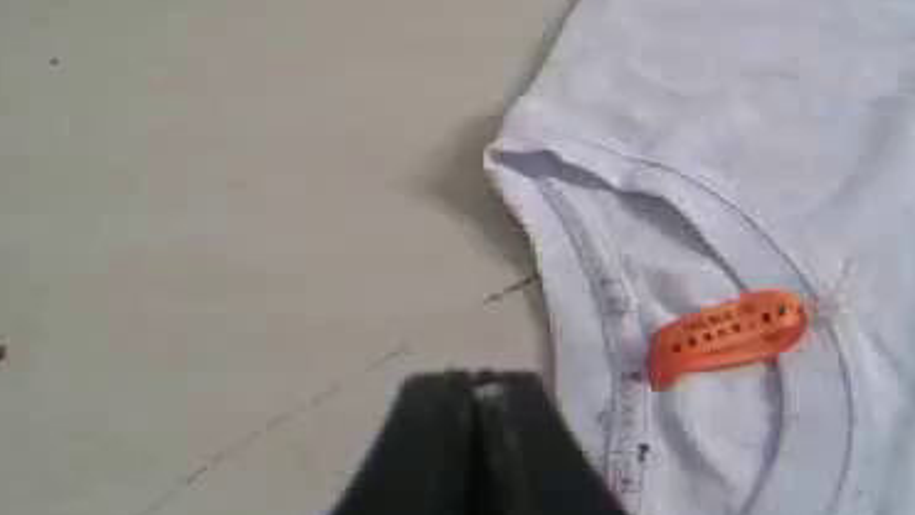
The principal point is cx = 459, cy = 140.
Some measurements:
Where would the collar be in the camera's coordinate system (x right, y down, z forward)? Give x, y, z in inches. (1.7, 2.1, 14.7)
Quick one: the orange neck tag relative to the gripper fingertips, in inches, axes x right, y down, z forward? (3.0, 1.0, 9.1)
